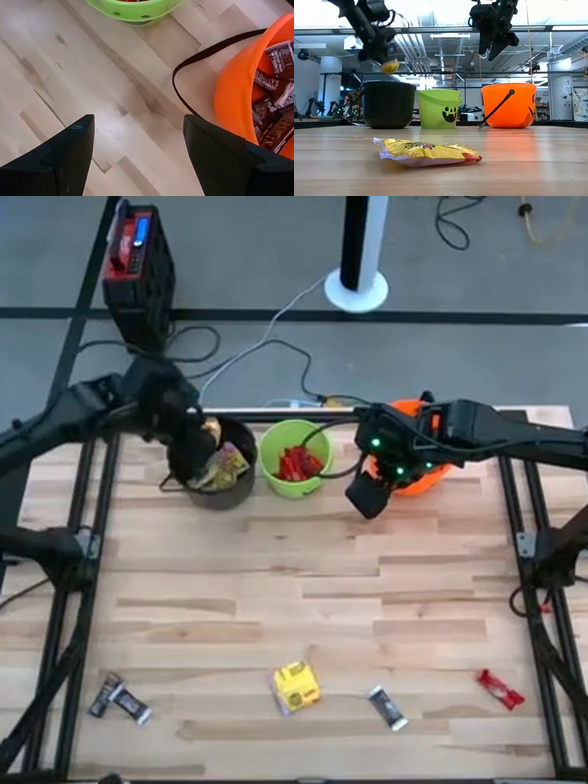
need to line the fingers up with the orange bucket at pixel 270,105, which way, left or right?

right

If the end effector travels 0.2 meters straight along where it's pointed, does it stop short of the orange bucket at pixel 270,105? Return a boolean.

false

